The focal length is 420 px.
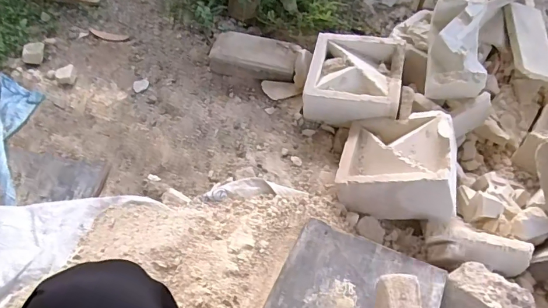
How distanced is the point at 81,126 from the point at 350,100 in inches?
23.26

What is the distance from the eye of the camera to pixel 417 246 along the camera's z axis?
0.775 meters

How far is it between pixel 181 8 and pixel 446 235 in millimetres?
938

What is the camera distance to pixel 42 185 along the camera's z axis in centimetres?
80.3

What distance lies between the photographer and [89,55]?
1088 mm

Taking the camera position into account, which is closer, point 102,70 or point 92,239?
point 92,239

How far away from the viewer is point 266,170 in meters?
0.857

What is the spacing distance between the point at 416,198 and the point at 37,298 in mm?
594

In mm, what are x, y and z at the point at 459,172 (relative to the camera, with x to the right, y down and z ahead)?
(375, 38, 847)

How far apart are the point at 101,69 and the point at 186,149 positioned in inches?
13.65

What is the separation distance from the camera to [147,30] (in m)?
1.158

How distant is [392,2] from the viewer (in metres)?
1.291

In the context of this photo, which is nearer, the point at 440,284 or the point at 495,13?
the point at 440,284

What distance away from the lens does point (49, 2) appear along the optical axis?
3.939 feet

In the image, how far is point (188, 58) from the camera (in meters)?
1.071

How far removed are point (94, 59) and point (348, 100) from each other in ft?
2.163

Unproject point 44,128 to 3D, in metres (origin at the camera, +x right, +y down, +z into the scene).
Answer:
(-0.502, -0.057, 0.918)

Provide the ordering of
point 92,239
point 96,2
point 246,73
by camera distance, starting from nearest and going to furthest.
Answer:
point 92,239, point 246,73, point 96,2

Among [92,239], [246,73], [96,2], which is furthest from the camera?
[96,2]

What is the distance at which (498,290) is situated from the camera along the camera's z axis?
65.6 cm

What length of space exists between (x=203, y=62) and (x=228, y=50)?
0.298 ft

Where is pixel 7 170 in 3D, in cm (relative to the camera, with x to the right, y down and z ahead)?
(-51.8, 3.1, 81.6)

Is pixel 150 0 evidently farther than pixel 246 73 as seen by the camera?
Yes
